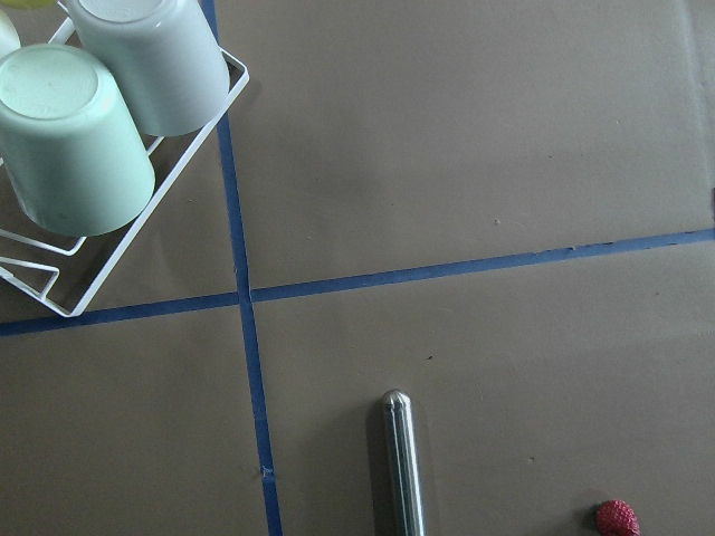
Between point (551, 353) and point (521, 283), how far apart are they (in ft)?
0.201

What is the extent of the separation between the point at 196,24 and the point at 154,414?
268 millimetres

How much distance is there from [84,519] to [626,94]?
0.538 m

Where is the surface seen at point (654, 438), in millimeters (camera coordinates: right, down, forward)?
(241, 136, 421)

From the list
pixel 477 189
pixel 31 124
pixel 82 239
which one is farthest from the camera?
pixel 477 189

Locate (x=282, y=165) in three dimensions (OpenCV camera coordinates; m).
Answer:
(-0.059, -0.081, 0.402)

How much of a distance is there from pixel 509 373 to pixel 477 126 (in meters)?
0.199

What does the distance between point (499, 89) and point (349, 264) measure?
0.619ft

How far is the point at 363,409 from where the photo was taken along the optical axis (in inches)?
15.68

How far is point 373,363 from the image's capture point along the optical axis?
40.1cm

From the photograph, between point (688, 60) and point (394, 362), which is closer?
point (394, 362)

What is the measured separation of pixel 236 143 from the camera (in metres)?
0.399

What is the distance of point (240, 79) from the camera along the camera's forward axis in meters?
0.391

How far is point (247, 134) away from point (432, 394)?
247mm

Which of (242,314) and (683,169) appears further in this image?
(683,169)

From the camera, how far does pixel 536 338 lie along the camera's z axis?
415 millimetres

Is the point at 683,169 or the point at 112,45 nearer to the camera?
the point at 112,45

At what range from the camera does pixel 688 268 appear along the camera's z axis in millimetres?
432

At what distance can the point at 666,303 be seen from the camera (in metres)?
0.429

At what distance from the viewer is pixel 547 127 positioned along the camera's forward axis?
1.397 feet

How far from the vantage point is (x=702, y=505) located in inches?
16.63

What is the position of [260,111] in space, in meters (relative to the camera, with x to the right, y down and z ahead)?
(-0.075, -0.124, 0.402)

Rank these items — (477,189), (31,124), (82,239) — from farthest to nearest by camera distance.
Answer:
(477,189)
(82,239)
(31,124)
